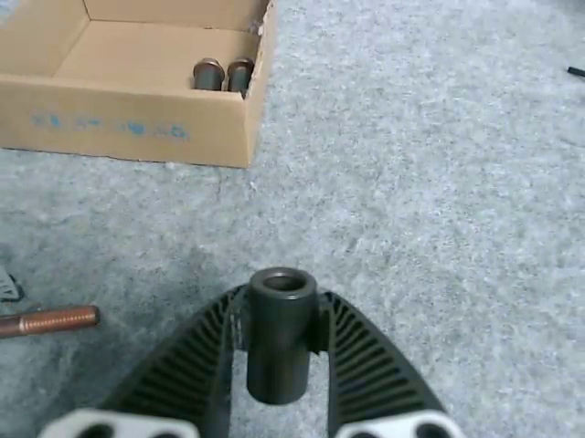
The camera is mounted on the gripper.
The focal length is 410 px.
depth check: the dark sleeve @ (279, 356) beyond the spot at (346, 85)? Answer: No
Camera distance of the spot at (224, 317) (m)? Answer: Approximately 0.110 m
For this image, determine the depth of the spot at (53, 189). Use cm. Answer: Approximately 23.0 cm
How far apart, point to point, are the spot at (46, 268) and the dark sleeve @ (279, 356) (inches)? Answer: Approximately 5.7 in
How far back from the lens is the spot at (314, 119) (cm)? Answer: Approximately 27.3 cm
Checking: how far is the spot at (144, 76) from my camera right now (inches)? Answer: Approximately 11.4 in
